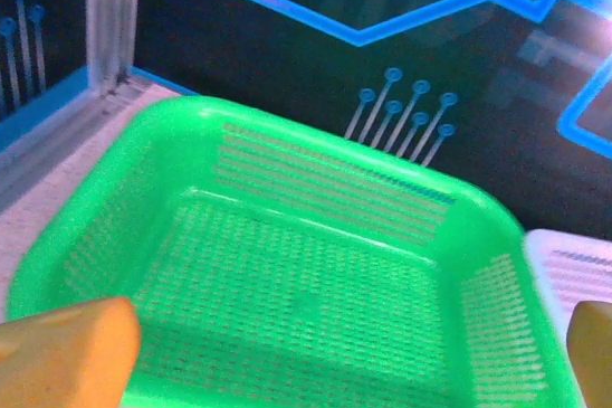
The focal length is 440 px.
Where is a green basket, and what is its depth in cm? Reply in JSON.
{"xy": [312, 276], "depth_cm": 41.4}
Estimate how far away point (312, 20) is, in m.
0.499
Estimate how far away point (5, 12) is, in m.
0.383
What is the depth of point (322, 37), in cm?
50.9
